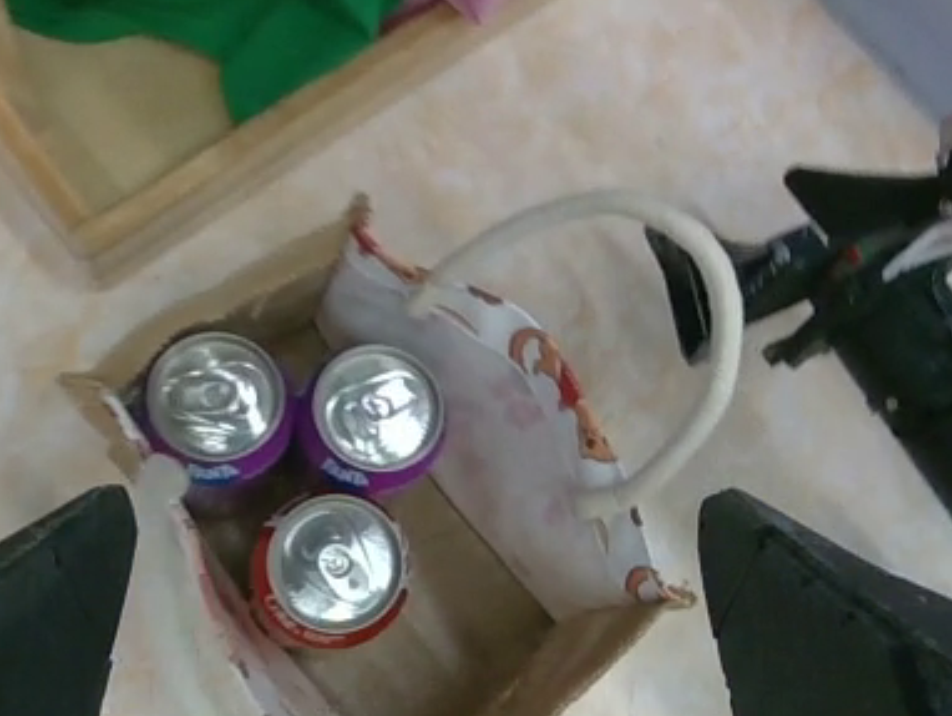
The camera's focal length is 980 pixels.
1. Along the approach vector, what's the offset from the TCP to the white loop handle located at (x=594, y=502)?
Close to 132 mm.
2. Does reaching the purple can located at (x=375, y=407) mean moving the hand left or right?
From what I can see, left.
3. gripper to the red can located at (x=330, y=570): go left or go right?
My answer: left.
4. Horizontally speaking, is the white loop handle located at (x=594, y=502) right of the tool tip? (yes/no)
Yes.
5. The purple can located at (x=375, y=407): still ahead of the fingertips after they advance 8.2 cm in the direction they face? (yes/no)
Yes.
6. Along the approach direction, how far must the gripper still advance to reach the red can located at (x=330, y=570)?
Estimated 110 mm.
